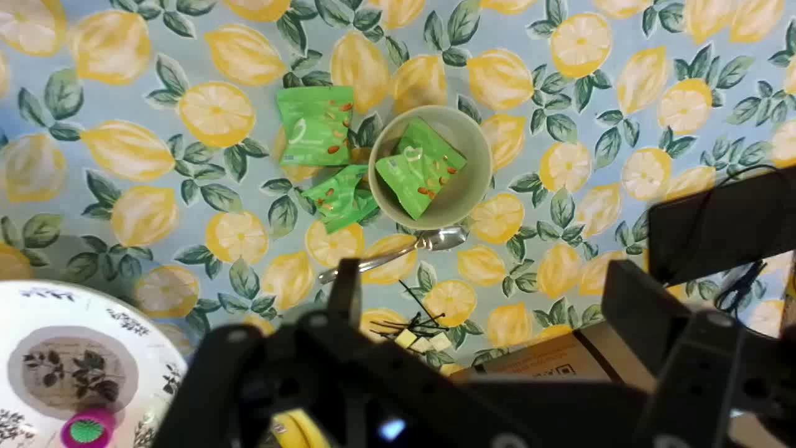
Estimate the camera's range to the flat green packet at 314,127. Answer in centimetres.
Approx. 52.5 centimetres
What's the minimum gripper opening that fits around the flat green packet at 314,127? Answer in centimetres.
Approx. 7.7 centimetres
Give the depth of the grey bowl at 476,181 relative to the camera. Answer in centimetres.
Approx. 55.7 centimetres
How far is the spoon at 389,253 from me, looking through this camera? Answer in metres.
Approx. 0.620 metres
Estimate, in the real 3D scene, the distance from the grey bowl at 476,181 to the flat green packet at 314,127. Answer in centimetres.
Approx. 20.4 centimetres
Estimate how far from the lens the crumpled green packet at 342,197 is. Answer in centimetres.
Approx. 54.9 centimetres
